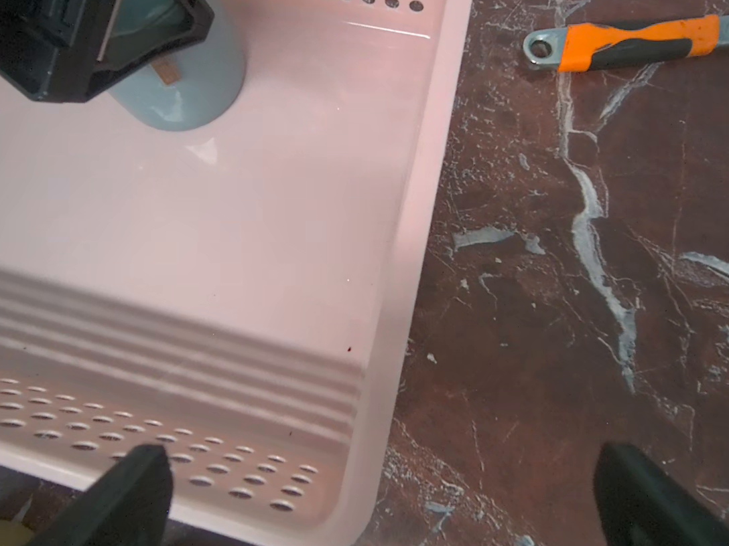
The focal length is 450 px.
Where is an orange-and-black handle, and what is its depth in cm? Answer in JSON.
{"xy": [585, 46], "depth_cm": 26.8}
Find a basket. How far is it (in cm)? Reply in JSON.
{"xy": [49, 284], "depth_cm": 24.7}
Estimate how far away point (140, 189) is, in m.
0.262
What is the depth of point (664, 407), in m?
0.222
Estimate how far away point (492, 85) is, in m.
0.279
